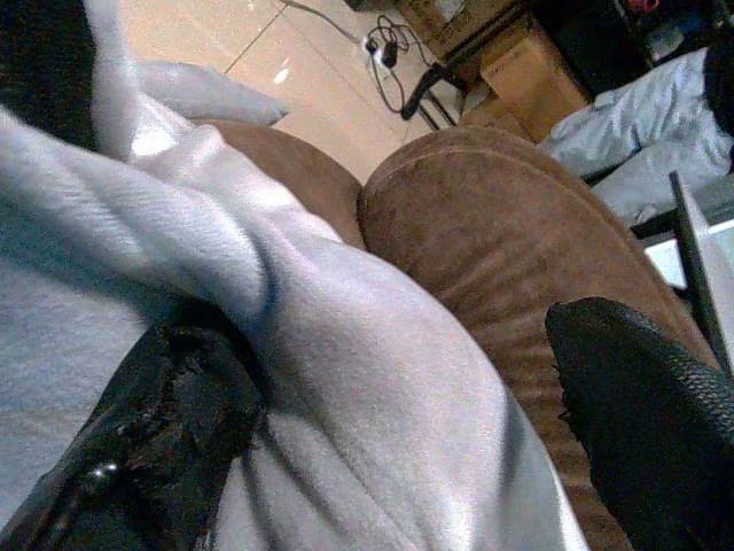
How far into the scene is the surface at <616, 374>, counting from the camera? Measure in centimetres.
7.6
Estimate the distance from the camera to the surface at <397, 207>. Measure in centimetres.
65.8
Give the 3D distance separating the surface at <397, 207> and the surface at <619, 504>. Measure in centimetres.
59.6
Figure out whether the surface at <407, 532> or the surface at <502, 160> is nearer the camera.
surface at <407, 532>
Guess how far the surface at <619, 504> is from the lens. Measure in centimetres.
7.6
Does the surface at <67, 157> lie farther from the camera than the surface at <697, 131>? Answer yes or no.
no
